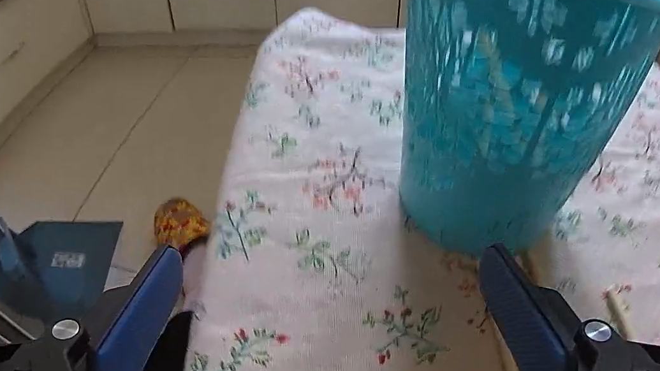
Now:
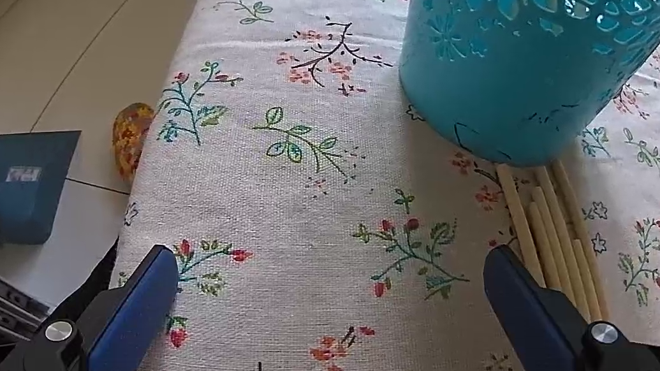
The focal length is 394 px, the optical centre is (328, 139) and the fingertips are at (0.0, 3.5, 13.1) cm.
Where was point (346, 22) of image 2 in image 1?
[356, 149]
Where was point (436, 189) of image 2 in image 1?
[426, 283]
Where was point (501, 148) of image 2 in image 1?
[478, 246]
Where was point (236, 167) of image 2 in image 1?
[276, 275]
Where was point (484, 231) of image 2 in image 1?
[463, 313]
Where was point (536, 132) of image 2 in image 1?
[504, 233]
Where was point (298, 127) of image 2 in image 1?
[321, 243]
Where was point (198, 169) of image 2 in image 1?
[248, 278]
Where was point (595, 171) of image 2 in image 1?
[566, 253]
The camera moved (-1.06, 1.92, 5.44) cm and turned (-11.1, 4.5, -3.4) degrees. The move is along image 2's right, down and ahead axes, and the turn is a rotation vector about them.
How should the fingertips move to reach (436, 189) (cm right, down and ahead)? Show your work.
Match in image 1: (426, 283)
Lens distortion: small
Corrected for the turn = (426, 283) rotated by (11.1, -4.5, 3.4) degrees = (384, 204)
Disparity in x = 384 - 436 = -52 px
Pixels from centre = 384 - 328 = 56 px
Depth = (focal length × move right - pixels from centre × move ahead) / disparity = (394 × (-1.06) - 56 × 5.44) / (-52) = (-417.64 - 304.64) / (-52) = -722.28 / (-52) = 13.9 cm
Right of the camera = (x - centre x) × depth / focal length = (436 - 328) × 13.9 / 394 = 3.8 cm
Down from the camera = (y - centre y) × depth / focal length = (189 - 139) × 13.9 / 394 = 1.8 cm
From the fingertips = (right, down, depth) - fingertips = (3.8, 1.8, 13.9) - (0.0, 3.5, 13.1) = (3.8, -1.7, 0.8) cm
Between the fingers? maybe
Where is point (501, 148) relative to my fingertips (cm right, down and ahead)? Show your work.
Match in image 1: (478, 246)
Lens distortion: significant, but it mostly cancels in the depth
Corrected for the turn = (478, 246) rotated by (11.1, -4.5, 3.4) degrees = (435, 173)
Disparity in x = 435 - 501 = -66 px
Pixels from centre = 435 - 328 = 107 px
Depth = (focal length × move right - pixels from centre × move ahead) / disparity = (394 × (-1.06) - 107 × 5.44) / (-66) = (-417.64 - 582.08) / (-66) = -999.72 / (-66) = 15.1 cm
Right of the camera ≈ 7.2 cm
Down from the camera ≈ 0.4 cm
From the fingertips = (right, down, depth) - fingertips = (7.2, 0.4, 15.1) - (0.0, 3.5, 13.1) = (7.2, -3.1, 2.0) cm
Between the fingers? no
